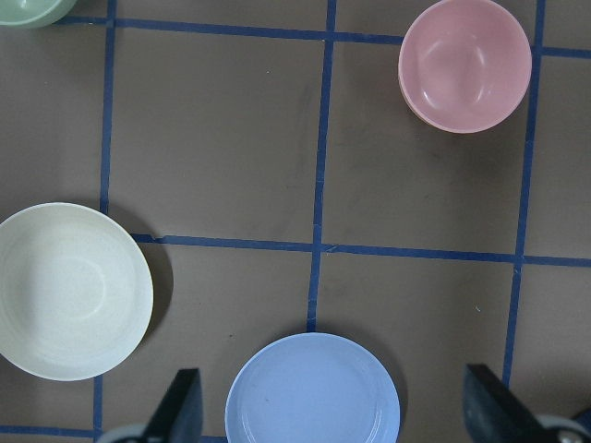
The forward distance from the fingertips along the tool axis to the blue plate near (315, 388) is 331 mm.
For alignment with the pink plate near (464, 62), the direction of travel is right.
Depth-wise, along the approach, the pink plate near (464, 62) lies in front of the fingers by 345 mm.
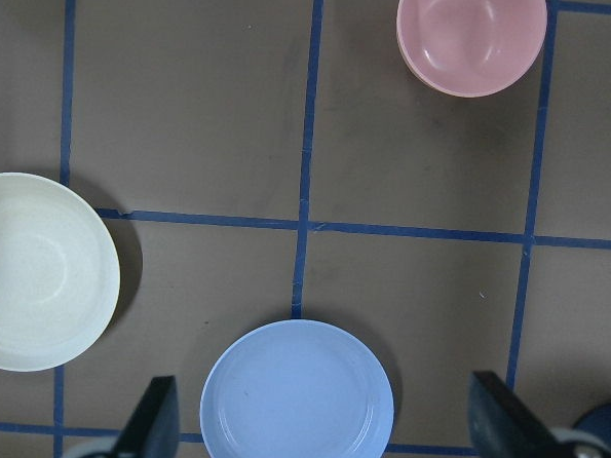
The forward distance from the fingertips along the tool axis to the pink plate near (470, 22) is 339 mm.
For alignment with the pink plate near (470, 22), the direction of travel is right.
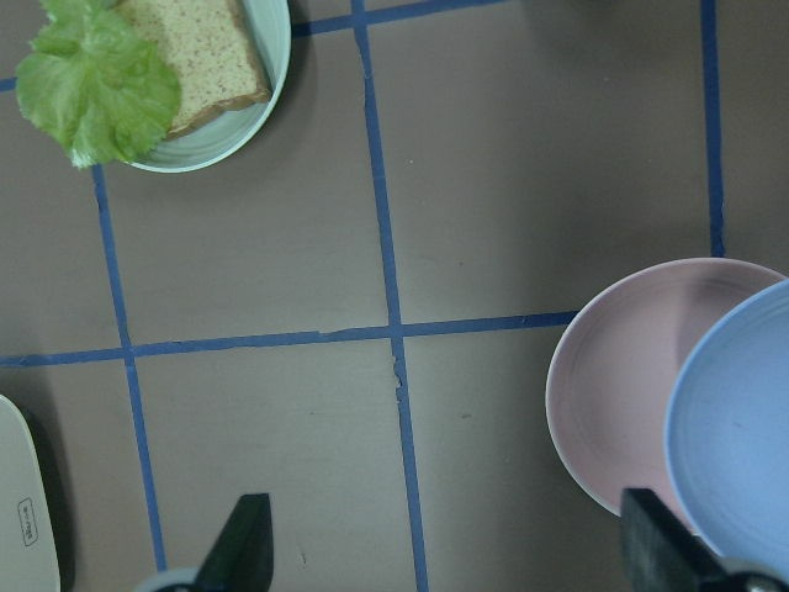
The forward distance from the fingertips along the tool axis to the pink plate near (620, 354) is 268 mm.
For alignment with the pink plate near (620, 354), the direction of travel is right.
